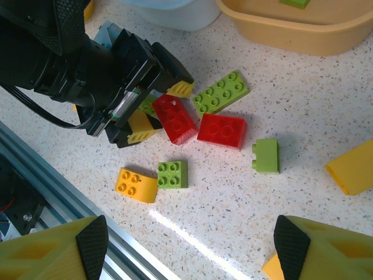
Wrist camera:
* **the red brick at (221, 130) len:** 5 centimetres
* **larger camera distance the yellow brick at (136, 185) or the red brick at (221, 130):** The yellow brick
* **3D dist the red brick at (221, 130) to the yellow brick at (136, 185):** 13 centimetres
